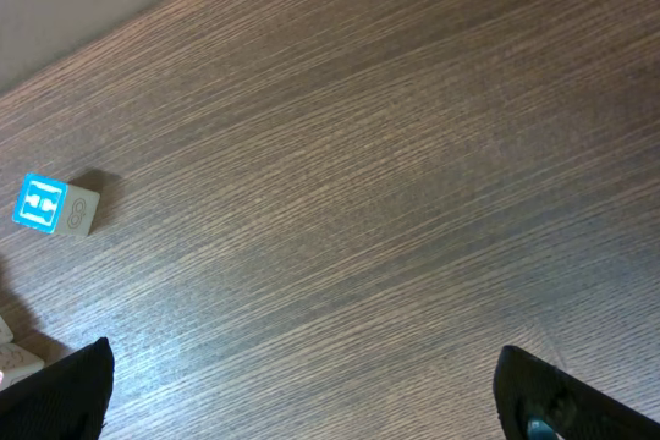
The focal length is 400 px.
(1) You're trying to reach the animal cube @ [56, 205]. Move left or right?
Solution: left
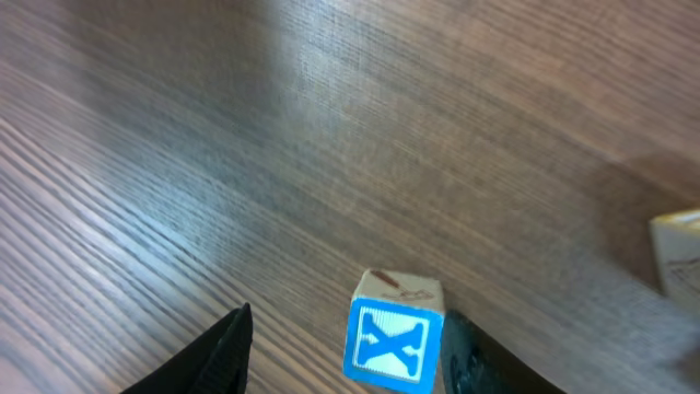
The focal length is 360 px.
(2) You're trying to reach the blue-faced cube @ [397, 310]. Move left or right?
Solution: right
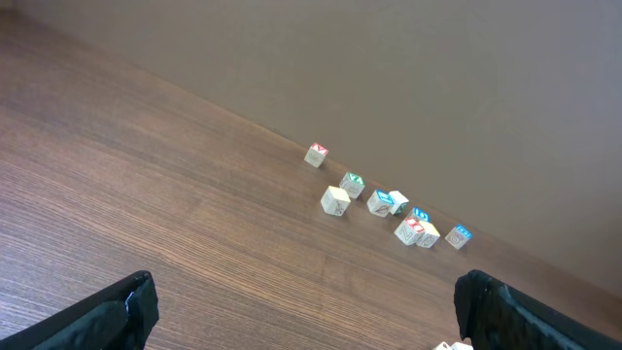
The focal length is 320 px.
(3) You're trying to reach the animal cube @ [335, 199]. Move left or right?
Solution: right
